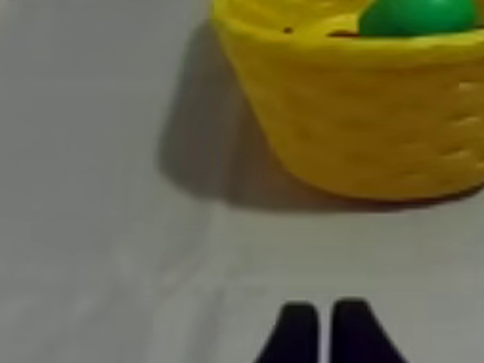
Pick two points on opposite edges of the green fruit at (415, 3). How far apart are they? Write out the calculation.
Physical span ≈ 6.9 cm
Opposite edges: (370, 3), (477, 3)
Span in the image = 477 - 370 = 107 px
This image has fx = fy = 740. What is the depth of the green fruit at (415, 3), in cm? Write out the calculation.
Distance = focal length × physical span / span in the image = 740 × 6.9 / 107 = 47.7 cm
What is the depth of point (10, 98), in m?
0.528
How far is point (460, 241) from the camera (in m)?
0.369
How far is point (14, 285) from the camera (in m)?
0.375
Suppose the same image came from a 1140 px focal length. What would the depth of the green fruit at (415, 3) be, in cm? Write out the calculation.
Distance = focal length × physical span / span in the image = 1140 × 6.9 / 107 = 73.5 cm
